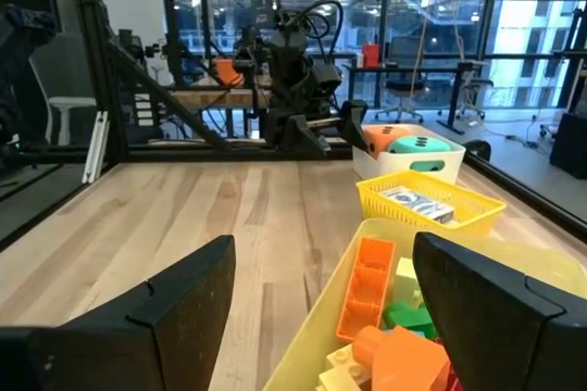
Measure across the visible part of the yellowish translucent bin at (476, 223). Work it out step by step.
Real size ≈ 16.6 cm
Edges: (359, 189), (501, 211)
Size in pixels = √((501 − 359)² + (211 − 189)²) = 144 px
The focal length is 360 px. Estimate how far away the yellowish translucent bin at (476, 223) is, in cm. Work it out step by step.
Depth = focal length × real size / size in pixels = 360 × 16.6 / 144 = 41.5 cm
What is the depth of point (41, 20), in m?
0.810
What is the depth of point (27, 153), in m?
0.732
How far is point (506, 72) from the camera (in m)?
3.940
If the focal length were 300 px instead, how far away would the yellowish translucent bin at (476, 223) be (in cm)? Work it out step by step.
Depth = focal length × real size / size in pixels = 300 × 16.6 / 144 = 34.6 cm
